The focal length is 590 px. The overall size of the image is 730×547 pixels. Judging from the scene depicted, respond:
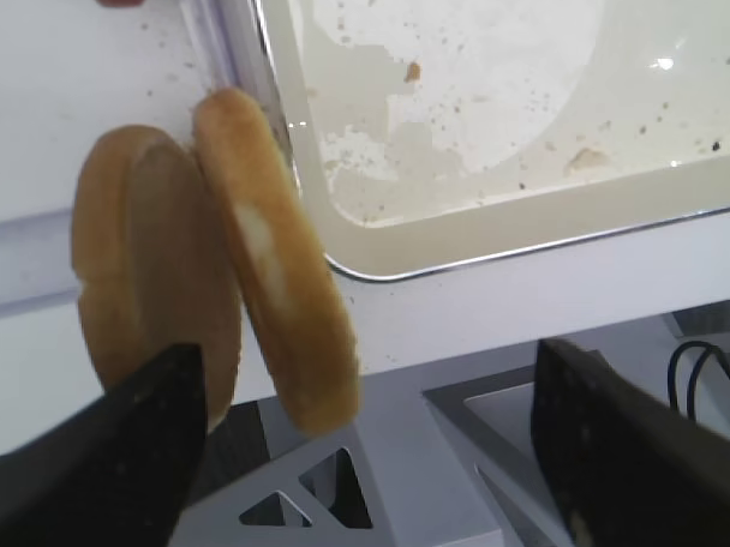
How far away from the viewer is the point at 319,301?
4.91 inches

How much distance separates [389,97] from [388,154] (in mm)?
20

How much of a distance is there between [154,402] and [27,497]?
0.030 m

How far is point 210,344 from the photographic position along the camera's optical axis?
17.3 cm

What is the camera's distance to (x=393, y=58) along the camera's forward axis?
0.632ft

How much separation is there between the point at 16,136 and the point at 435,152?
139 millimetres

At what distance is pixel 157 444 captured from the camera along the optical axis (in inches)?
3.87

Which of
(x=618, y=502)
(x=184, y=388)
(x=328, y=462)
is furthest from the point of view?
(x=328, y=462)

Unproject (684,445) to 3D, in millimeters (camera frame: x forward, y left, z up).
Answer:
(78, -42, -22)

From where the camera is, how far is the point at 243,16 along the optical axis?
182mm

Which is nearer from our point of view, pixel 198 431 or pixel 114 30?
pixel 198 431

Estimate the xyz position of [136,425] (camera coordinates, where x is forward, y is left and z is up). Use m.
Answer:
(0.090, 0.034, -0.023)

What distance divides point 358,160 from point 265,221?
92mm

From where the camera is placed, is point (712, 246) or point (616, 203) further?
point (712, 246)

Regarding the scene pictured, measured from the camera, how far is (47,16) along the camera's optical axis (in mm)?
175

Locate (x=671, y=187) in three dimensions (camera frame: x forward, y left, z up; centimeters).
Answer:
(21.9, -11.4, 3.2)

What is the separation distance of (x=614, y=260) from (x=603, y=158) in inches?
1.90

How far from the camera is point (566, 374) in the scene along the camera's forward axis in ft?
0.339

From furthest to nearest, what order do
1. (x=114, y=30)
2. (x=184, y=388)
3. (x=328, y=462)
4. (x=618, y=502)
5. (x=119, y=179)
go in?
(x=328, y=462) > (x=114, y=30) > (x=119, y=179) > (x=184, y=388) > (x=618, y=502)

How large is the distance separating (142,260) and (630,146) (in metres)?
0.178

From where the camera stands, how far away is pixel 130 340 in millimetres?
127

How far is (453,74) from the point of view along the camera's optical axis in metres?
0.198

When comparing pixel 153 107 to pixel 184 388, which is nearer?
pixel 184 388
